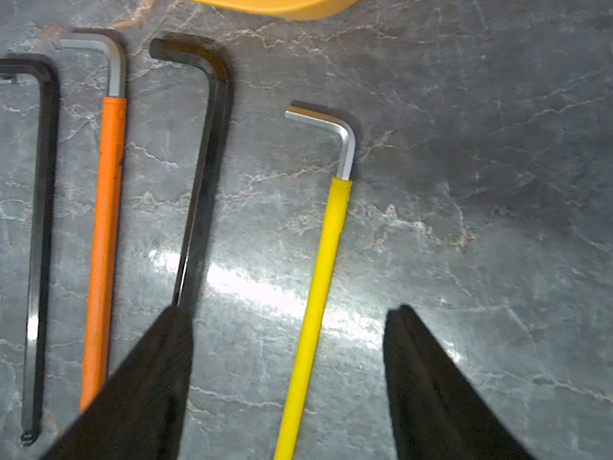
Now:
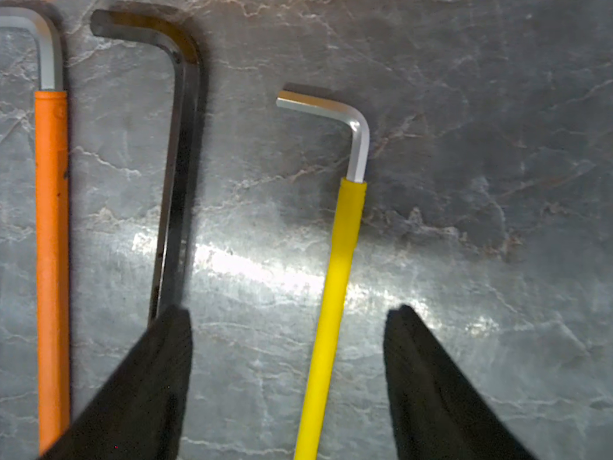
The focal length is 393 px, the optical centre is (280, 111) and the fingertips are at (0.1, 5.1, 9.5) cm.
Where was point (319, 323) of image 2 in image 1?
[310, 295]
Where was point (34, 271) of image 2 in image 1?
[90, 240]
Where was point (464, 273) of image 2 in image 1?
[428, 260]
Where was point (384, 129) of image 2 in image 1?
[368, 140]
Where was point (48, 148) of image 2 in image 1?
[110, 142]
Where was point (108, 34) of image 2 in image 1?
[161, 56]
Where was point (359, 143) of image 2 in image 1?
[347, 149]
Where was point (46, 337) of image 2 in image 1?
[94, 295]
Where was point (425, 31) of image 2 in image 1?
[402, 65]
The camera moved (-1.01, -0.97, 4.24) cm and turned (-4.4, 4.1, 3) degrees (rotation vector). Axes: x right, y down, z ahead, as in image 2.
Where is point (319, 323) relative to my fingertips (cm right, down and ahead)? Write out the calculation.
Match in image 1: (310, 295)
Lens distortion: small
Without the rotation = (310, 295) rotated by (4.4, -4.1, -3) degrees = (290, 258)
Disparity in y = 258 − 323 = -65 px
Pixels from centre = 258 − 111 = 147 px
Depth = (focal length × move down − pixels from centre × move ahead) / disparity = (393 × (-0.97) − 147 × 4.24) / (-65) = (-381.21 − 623.28) / (-65) = -1004.49 / (-65) = 15.5 cm
Right of the camera ≈ 1.5 cm
Down from the camera ≈ 7.9 cm
From the fingertips = (right, down, depth) − fingertips = (1.5, 7.9, 15.5) − (0.1, 5.1, 9.5) = (1.4, 2.8, 6.0) cm
Between the fingers? no
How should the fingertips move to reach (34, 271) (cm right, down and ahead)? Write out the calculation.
Match in image 1: (90, 240)
Lens distortion: small
Without the rotation = (90, 240) rotated by (4.4, -4.1, -3) degrees = (65, 222)
Disparity in y = 222 − 271 = -49 px
Pixels from centre = 222 − 111 = 111 px
Depth = (focal length × move down − pixels from centre × move ahead) / disparity = (393 × (-0.97) − 111 × 4.24) / (-49) = (-381.21 − 470.64) / (-49) = -851.85 / (-49) = 17.4 cm
Right of the camera ≈ -10.9 cm
Down from the camera ≈ 6.6 cm
From the fingertips = (right, down, depth) − fingertips = (-10.9, 6.6, 17.4) − (0.1, 5.1, 9.5) = (-11.0, 1.5, 7.9) cm
Between the fingers? no
